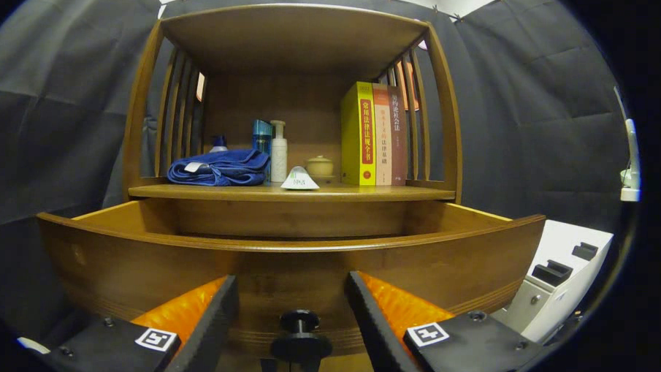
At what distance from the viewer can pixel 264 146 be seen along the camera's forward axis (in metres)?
0.588

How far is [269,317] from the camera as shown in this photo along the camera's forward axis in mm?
145

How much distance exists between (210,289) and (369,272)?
0.349ft

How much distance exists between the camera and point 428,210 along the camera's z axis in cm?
41.1

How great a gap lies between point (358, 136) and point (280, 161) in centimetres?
22.0

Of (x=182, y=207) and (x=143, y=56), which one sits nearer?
(x=143, y=56)

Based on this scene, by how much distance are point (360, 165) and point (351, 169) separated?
0.190 feet

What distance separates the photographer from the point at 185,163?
0.396 m

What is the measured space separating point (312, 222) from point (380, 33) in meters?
0.503

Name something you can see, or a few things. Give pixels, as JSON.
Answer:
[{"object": "drawer knob", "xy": [300, 338]}]

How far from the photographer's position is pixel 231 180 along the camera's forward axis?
15.94 inches

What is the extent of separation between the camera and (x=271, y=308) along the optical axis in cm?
14.5

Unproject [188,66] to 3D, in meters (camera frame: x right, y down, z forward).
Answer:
(-0.342, -0.352, 0.451)

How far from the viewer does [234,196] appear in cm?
30.7

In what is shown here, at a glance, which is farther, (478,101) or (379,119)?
(478,101)

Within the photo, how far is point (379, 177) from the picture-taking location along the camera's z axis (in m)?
0.536

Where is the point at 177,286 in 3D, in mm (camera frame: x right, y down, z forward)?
(-108, 86, 134)

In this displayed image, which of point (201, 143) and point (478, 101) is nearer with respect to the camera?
point (201, 143)
